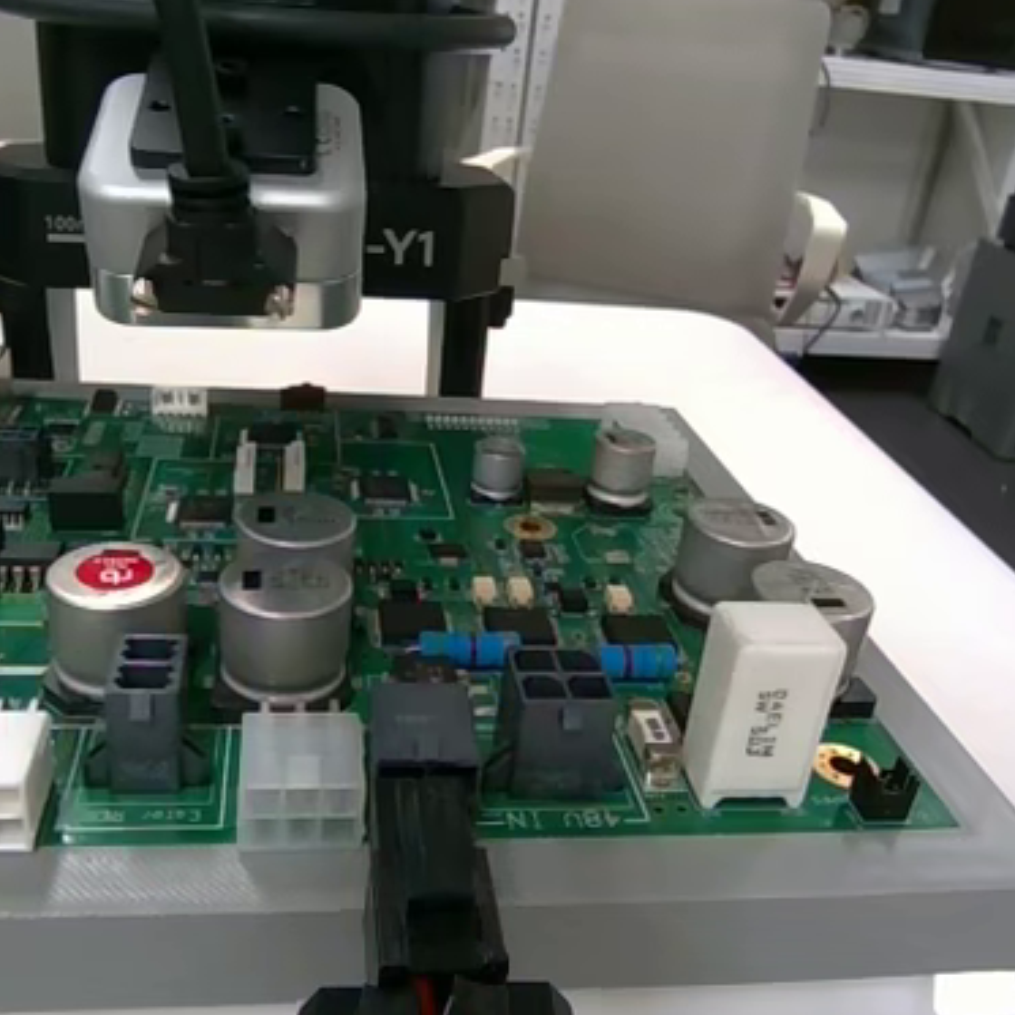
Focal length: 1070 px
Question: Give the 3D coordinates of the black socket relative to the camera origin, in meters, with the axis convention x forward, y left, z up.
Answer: (0.123, 0.005, -0.021)

